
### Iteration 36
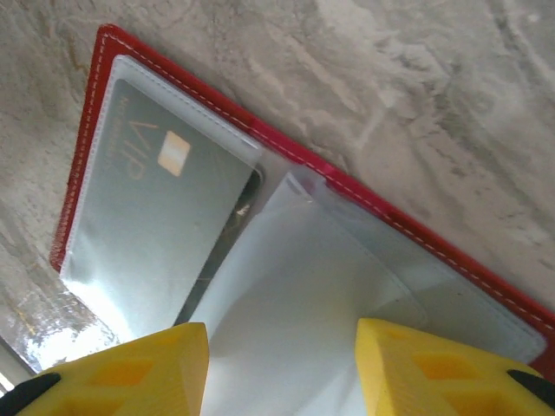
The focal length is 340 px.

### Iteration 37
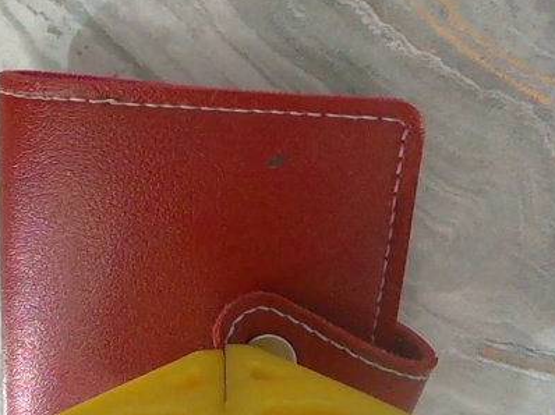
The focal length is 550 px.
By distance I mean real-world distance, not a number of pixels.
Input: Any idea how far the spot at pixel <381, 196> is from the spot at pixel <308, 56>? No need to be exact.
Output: 3 cm.
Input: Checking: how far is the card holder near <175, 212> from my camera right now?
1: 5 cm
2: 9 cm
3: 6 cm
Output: 2
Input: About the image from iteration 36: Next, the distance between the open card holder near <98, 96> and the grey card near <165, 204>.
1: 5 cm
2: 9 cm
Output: 1
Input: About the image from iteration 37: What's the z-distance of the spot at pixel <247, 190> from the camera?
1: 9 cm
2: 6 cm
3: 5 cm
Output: 1
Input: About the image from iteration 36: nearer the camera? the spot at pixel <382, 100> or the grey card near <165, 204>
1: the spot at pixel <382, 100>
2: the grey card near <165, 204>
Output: 1
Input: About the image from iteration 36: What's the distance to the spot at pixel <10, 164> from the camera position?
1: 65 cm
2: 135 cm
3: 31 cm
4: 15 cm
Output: 4
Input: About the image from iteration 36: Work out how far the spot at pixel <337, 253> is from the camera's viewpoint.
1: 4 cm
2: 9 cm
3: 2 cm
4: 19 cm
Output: 2
